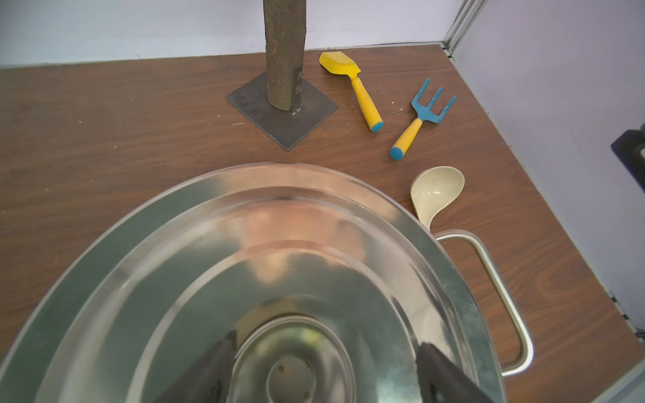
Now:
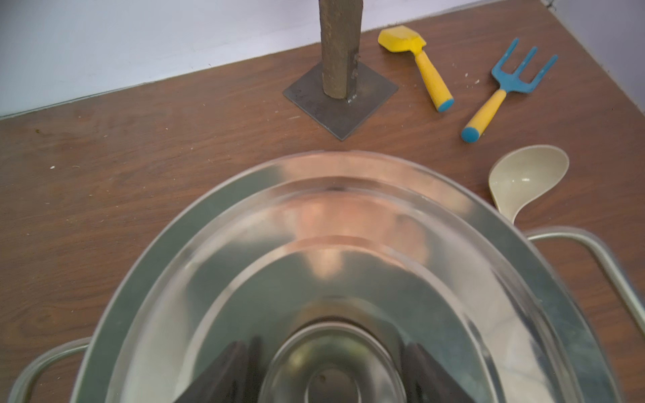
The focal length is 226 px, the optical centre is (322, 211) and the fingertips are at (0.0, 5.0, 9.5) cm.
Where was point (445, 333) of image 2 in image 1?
[380, 316]
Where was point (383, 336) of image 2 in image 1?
[332, 323]
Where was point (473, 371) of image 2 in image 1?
[401, 343]
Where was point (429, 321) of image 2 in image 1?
[368, 308]
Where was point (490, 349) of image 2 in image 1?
[412, 324]
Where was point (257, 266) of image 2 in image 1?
[215, 271]
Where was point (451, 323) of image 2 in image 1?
[384, 308]
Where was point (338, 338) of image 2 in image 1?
[294, 329]
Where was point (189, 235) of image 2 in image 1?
[130, 244]
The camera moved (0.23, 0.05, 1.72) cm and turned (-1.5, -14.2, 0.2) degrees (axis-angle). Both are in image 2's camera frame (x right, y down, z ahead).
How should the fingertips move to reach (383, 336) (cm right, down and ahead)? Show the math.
Match in image 1: (332, 323)
Lens distortion: small
Without the rotation = (332, 323) rotated by (1.5, 14.2, -0.2) degrees = (390, 320)
Parallax in y = 320 - 336 = -16 px
Pixels from centre = 320 - 211 = 109 px
Depth = (focal length · move down - pixels from centre · move ahead) / parallax = (226 · 0.05 - 109 · 1.72) / (-16) = (11.3 - 187.48) / (-16) = -176.18 / (-16) = 11.0 cm
Right of the camera ≈ 3.0 cm
Down from the camera ≈ 5.7 cm
From the fingertips = (right, down, depth) - fingertips = (3.0, 5.7, 11.0) - (0.0, 5.0, 9.5) = (3.0, 0.7, 1.5) cm
Would closing now pinch that exact spot? maybe
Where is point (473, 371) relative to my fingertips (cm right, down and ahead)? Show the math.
Match in image 1: (401, 343)
Lens distortion: small, but non-square pixels can throw off triangulation
Depth by eye ≈ 10.3 cm
Right of the camera ≈ 6.9 cm
Down from the camera ≈ 6.9 cm
From the fingertips = (right, down, depth) - fingertips = (6.9, 6.9, 10.3) - (0.0, 5.0, 9.5) = (6.9, 1.9, 0.8) cm
Would closing now pinch that exact spot? no
